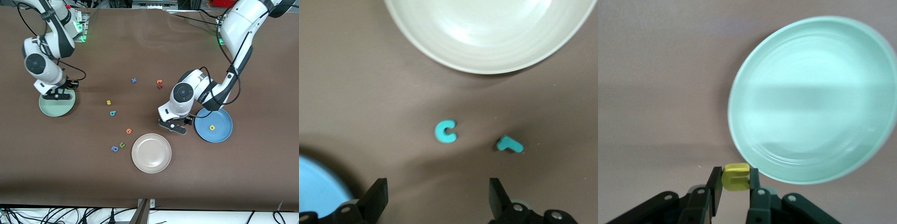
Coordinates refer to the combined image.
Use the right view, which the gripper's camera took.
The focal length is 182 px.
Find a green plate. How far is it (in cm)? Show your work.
Pixel: (812, 98)
Opposite edges: (812, 17), (812, 183)
Span in the image = 183 − 17 = 166 px
True span ≈ 19.9 cm
Distance = focal length × true span ÷ span in the image = 182 × 19.9 ÷ 166 = 21.8 cm
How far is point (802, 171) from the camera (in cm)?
24.8
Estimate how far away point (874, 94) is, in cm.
21.8
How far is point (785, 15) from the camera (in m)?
0.196
